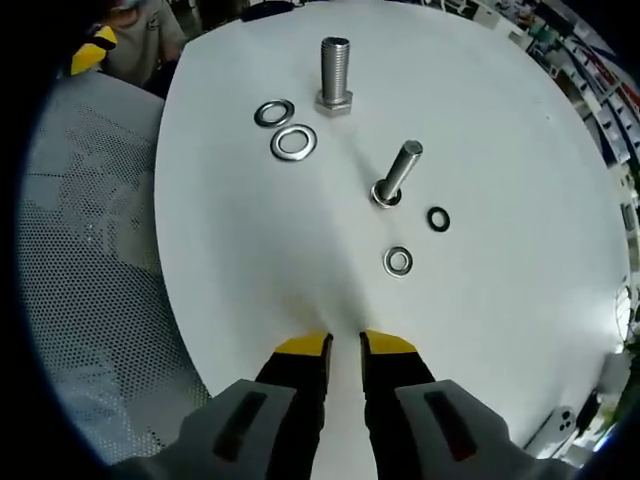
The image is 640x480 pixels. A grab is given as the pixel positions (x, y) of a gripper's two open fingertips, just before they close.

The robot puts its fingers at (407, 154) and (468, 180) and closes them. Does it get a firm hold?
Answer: No

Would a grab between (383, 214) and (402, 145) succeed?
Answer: Yes

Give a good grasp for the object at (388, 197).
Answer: [[379, 140], [411, 223]]

